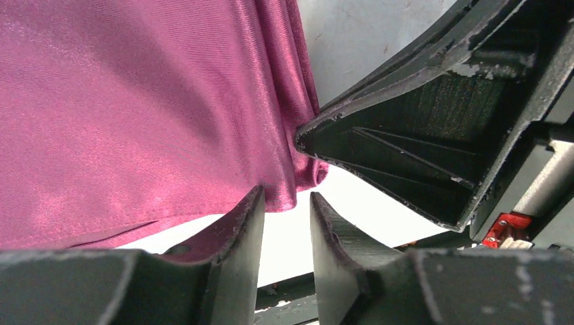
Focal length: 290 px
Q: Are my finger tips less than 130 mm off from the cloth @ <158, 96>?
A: Yes
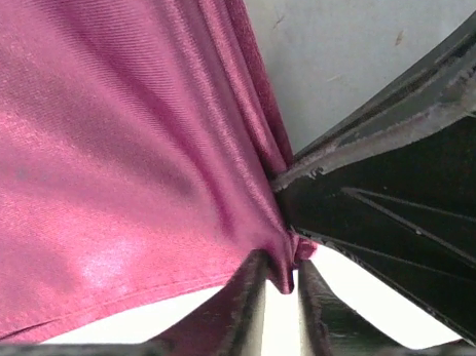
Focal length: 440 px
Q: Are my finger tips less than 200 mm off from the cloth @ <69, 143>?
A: Yes
